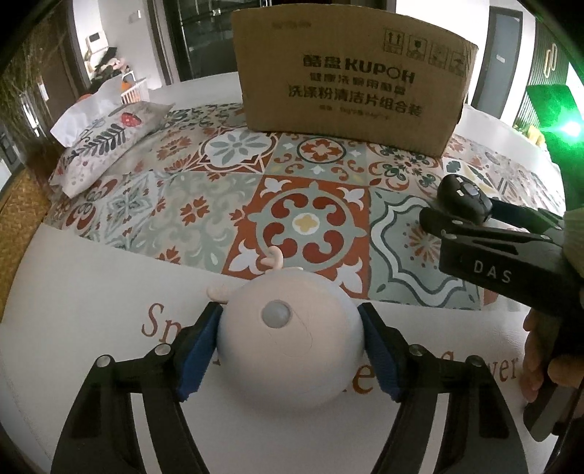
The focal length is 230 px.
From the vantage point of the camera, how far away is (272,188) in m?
0.18

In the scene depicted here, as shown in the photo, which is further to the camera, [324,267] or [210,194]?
[210,194]

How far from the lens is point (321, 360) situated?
8.3 centimetres

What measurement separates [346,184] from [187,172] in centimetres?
15.7

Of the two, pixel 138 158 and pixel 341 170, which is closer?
pixel 341 170

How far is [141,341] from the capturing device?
115 millimetres

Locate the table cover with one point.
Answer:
(91, 299)

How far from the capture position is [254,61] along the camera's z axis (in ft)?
0.52

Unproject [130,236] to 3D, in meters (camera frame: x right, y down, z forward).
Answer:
(-0.142, -0.011, 0.163)

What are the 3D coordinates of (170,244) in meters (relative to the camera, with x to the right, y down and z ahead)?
(-0.092, -0.003, 0.156)

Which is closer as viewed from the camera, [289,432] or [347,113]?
[289,432]

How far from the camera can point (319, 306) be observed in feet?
0.31

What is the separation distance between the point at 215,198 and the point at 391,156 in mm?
181

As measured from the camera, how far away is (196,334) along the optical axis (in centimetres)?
8.3

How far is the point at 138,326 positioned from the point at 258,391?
9.8cm

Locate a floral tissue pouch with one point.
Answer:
(106, 146)

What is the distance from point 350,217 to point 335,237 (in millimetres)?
23

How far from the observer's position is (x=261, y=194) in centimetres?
17.7

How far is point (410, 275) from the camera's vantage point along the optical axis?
0.13 m
